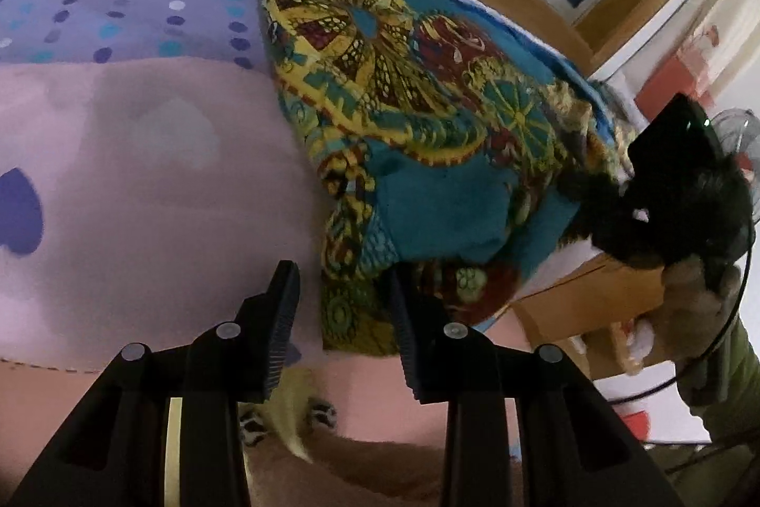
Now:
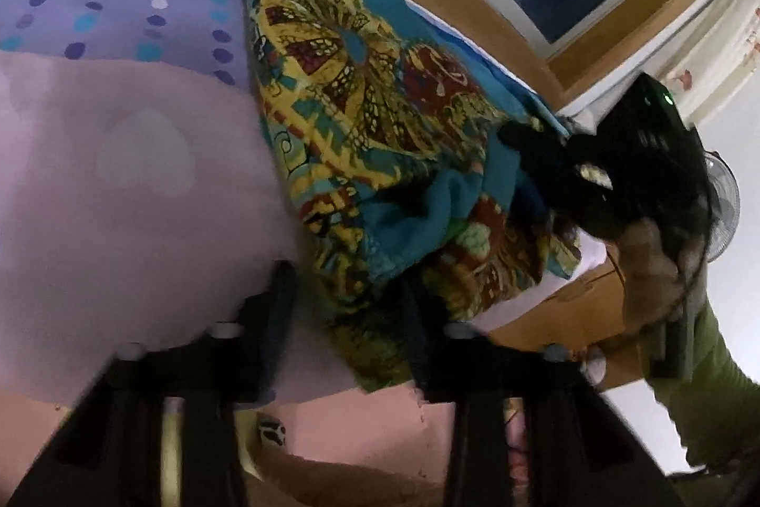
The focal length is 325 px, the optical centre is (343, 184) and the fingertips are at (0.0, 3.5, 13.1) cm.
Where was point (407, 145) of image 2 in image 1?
[421, 107]
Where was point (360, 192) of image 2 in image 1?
[371, 146]
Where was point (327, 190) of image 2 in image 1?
[340, 148]
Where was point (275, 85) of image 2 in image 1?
[288, 63]
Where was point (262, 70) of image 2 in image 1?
[276, 52]
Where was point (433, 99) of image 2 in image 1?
[450, 65]
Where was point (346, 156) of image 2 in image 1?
[358, 119]
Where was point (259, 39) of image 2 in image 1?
[272, 25]
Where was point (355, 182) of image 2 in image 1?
[366, 138]
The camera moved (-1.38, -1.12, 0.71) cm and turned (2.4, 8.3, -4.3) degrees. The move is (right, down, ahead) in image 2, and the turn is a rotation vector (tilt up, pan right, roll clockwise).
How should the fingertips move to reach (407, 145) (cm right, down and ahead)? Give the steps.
In image 1: (421, 107)
Lens distortion: small
With the camera's turn undone = (421, 107) rotated by (-2.4, -8.3, 4.3) degrees = (377, 127)
Shift in x = 377 - 407 = -30 px
Pixels from centre = 377 - 343 = 34 px
Depth = (focal length * move right - pixels from centre * move ahead) / shift = (325 * (-1.38) - 34 * 0.71) / (-30) = (-448.5 - 24.14) / (-30) = -472.64 / (-30) = 15.8 cm
Right of the camera = (x - centre x) * depth / focal length = (407 - 343) * 15.8 / 325 = 3.1 cm
Down from the camera = (y - centre y) * depth / focal length = (145 - 184) * 15.8 / 325 = -1.9 cm
Offset = (right, down, depth) - fingertips = (3.1, -1.9, 15.8) - (0.0, 3.5, 13.1) = (3.1, -5.4, 2.7) cm
Between the fingers? no
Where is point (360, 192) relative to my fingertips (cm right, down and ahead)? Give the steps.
In image 1: (371, 146)
Lens distortion: small
With the camera's turn undone = (371, 146) rotated by (-2.4, -8.3, 4.3) degrees = (326, 160)
Shift in x = 326 - 360 = -34 px
Pixels from centre = 326 - 343 = -17 px
Depth = (focal length * move right - pixels from centre * move ahead) / shift = (325 * (-1.38) - (-17) * 0.71) / (-34) = (-448.5 - (-12.07)) / (-34) = -436.43 / (-34) = 12.8 cm
Right of the camera = (x - centre x) * depth / focal length = (360 - 343) * 12.8 / 325 = 0.7 cm
Down from the camera = (y - centre y) * depth / focal length = (192 - 184) * 12.8 / 325 = 0.3 cm
Offset = (right, down, depth) - fingertips = (0.7, 0.3, 12.8) - (0.0, 3.5, 13.1) = (0.7, -3.2, -0.3) cm
Between the fingers? no
